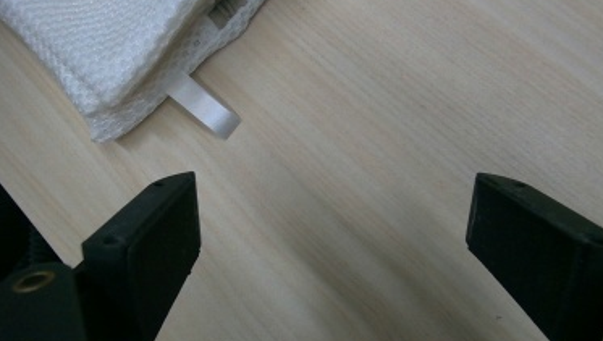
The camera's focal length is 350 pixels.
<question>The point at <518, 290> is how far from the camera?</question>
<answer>around 7.7 cm</answer>
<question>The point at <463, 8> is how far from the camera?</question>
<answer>around 13.0 cm</answer>
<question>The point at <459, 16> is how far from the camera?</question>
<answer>around 13.0 cm</answer>
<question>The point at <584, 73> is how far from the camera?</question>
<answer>around 12.1 cm</answer>
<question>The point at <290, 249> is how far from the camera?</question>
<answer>around 13.5 cm</answer>
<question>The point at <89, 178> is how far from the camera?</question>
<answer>around 15.4 cm</answer>
